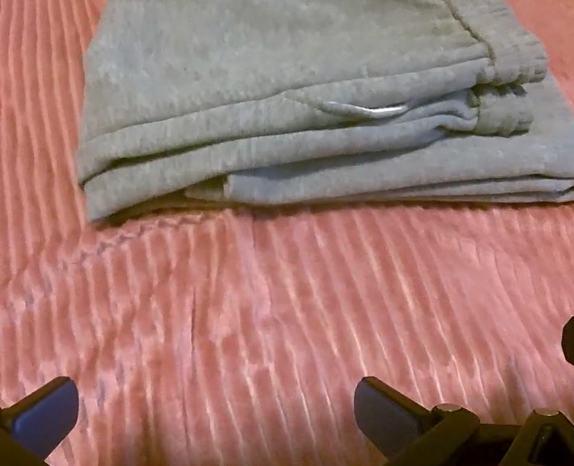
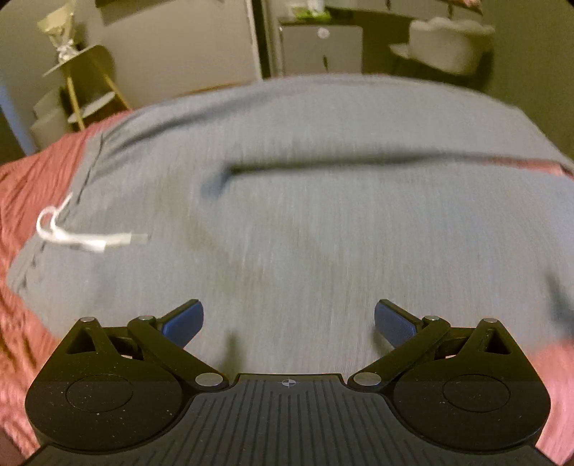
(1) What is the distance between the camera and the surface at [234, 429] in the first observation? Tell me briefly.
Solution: Roughly 18.5 cm.
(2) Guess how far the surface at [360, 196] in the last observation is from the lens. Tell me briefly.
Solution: Around 26.2 cm.
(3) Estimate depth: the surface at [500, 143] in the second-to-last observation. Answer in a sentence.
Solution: It's about 23.6 cm away.
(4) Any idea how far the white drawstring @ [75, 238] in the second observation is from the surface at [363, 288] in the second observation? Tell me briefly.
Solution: Just about 30.9 cm.
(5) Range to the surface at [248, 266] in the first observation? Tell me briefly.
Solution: 21.9 cm, roughly.
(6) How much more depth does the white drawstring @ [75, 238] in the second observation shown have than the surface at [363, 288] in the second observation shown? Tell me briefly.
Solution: By about 3.6 cm.
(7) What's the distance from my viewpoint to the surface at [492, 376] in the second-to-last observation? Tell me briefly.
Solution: Close to 20.2 cm.
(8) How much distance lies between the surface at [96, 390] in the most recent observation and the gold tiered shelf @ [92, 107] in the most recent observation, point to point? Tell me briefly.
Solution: 188.5 cm or so.
